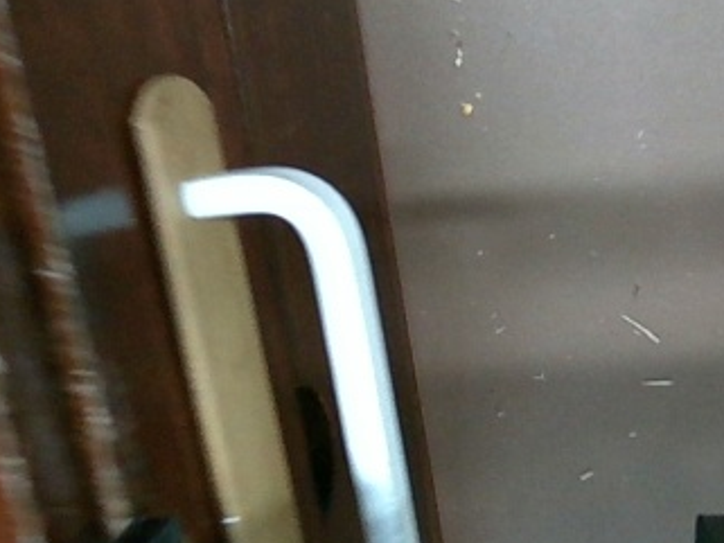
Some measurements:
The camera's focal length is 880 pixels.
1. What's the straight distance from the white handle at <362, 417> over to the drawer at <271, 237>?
56 mm
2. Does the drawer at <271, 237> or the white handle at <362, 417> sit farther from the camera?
the drawer
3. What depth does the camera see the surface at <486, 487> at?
354 mm
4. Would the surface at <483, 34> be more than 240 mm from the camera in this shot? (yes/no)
yes
